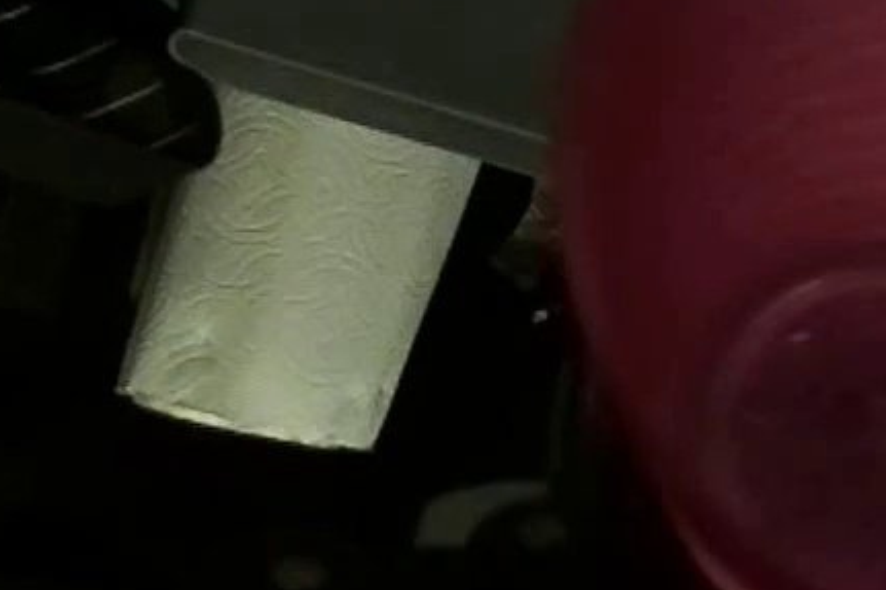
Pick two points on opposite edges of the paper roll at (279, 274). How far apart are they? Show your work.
True size ≈ 12.9 cm
Opposite edges: (158, 237), (420, 317)
Size in the image = √((420 − 158)² + (317 − 237)²) = 274 px
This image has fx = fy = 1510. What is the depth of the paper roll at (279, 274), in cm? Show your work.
Distance = focal length × true size ÷ size in the image = 1510 × 12.9 ÷ 274 = 71.1 cm
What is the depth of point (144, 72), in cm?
36.5
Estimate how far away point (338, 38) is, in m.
0.53
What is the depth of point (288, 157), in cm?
70.0
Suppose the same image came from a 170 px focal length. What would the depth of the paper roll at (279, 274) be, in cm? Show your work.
Distance = focal length × true size ÷ size in the image = 170 × 12.9 ÷ 274 = 8.0 cm
